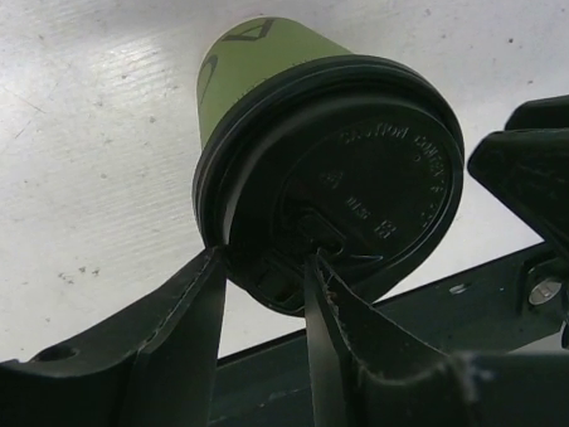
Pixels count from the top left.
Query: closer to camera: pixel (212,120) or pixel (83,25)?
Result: pixel (212,120)
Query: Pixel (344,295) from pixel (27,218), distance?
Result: 0.209 metres
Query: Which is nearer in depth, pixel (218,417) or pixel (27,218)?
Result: pixel (27,218)
